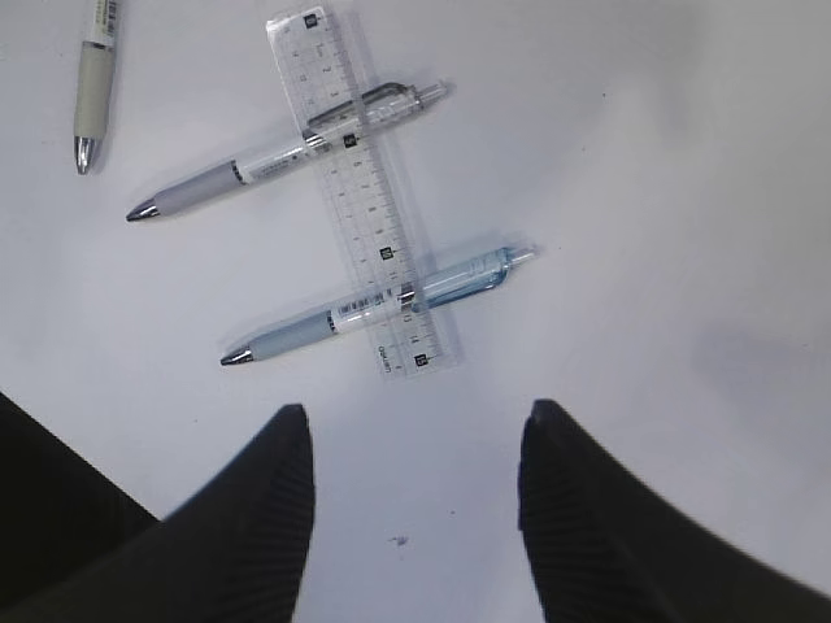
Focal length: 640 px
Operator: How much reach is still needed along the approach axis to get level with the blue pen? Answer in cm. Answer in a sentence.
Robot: Moving straight along its axis, the tool tip reaches the level of the blue pen after 15.5 cm.
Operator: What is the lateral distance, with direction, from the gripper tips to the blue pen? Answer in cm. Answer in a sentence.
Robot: Compared with the fingertips, the blue pen sits off to the side by 3.1 cm right.
